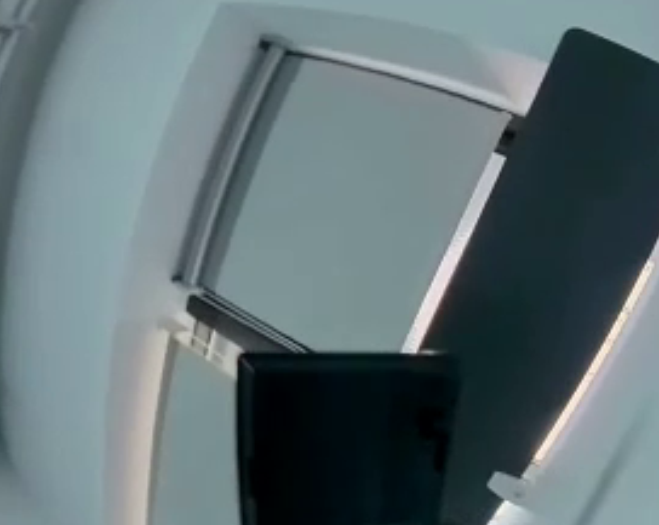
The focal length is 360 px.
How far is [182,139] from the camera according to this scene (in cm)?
91.7

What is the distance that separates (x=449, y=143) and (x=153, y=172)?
0.677 m

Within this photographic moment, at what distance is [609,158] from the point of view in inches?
15.24

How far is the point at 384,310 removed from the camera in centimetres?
82.7

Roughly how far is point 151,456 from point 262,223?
2.815ft

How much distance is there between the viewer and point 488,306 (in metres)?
0.460

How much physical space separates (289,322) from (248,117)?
0.554 metres

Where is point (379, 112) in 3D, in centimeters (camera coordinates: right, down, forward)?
(10.3, -35.7, 87.0)

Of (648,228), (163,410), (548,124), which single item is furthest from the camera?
(163,410)

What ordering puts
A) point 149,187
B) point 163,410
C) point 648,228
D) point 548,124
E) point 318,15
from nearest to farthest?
point 648,228
point 548,124
point 318,15
point 149,187
point 163,410

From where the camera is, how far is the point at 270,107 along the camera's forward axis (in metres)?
1.018

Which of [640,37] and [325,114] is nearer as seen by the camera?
[640,37]

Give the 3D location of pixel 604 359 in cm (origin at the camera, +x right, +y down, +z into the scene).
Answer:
(35.4, 11.6, 37.6)

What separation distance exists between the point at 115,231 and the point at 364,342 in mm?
720

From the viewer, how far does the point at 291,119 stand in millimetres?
997

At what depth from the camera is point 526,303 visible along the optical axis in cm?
43.4

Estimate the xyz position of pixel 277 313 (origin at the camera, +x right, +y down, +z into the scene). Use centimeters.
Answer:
(-13.7, 12.9, 98.0)

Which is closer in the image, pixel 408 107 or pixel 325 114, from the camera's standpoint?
pixel 408 107

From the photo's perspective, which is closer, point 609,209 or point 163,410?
point 609,209

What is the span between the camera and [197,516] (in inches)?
43.67

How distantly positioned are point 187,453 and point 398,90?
1.206 meters

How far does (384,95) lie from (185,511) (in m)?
1.435

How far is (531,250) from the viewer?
0.434 metres
